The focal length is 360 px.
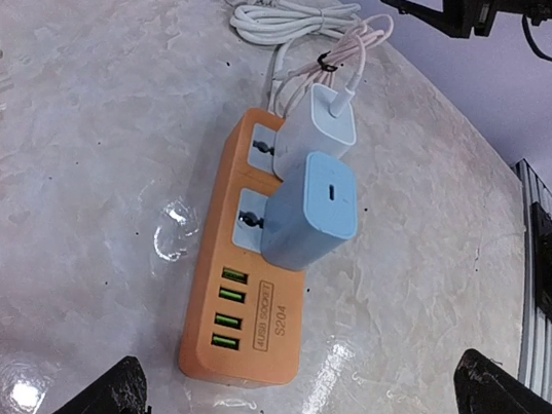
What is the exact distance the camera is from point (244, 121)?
0.704 ft

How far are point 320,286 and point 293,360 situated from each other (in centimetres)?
7.0

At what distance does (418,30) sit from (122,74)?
18.33 inches

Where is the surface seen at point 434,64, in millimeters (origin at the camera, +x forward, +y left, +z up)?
(521, -256, 232)

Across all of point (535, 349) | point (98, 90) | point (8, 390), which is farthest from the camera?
point (535, 349)

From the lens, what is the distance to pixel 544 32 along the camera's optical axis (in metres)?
0.398

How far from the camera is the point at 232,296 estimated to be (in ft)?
0.528

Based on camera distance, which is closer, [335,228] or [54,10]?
[335,228]

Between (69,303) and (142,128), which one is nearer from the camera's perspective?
(69,303)

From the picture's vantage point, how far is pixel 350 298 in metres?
0.226

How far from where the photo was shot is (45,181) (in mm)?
168

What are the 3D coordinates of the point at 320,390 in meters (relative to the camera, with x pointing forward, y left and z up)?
(0.186, -0.024, -0.104)

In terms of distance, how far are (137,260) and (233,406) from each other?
88mm

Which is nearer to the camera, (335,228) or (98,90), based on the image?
(335,228)

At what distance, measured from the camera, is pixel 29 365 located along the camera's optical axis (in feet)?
0.413

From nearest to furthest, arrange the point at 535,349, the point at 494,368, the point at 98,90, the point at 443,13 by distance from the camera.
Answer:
the point at 494,368
the point at 98,90
the point at 443,13
the point at 535,349

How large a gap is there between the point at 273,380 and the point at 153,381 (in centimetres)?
5.7

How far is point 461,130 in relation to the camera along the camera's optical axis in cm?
44.4

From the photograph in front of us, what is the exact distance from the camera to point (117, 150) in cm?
19.8

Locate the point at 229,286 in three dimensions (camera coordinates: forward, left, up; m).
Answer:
(0.160, 0.021, -0.035)

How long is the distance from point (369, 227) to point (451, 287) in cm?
9.7

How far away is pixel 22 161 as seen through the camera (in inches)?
6.49

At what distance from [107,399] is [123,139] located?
0.534 ft
